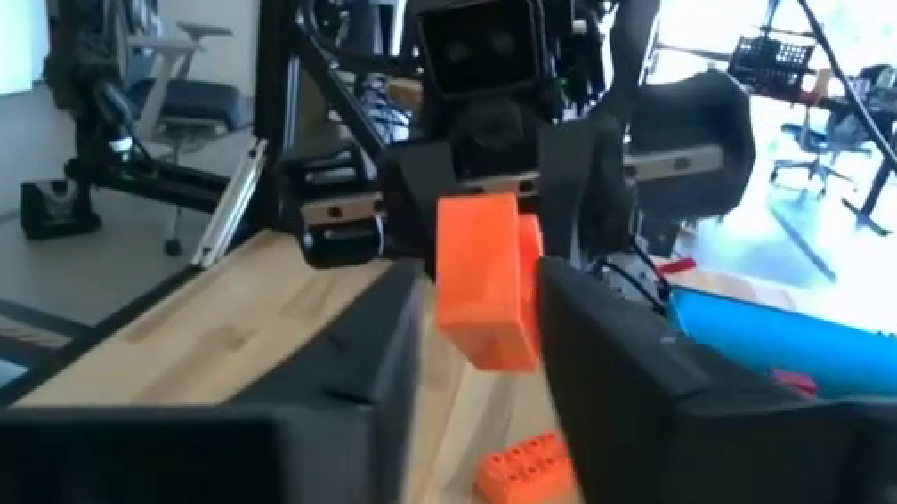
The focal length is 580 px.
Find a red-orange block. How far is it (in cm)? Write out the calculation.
Location: (488, 239)
Endpoints: (488, 195), (488, 369)
Size in pixels = 369 − 195 = 174 px
Actual size ≈ 4.1 cm
Depth = focal length × actual size ÷ size in pixels = 580 × 4.1 ÷ 174 = 13.7 cm
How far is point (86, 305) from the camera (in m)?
1.840
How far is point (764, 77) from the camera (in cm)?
352.4
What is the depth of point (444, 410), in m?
0.437
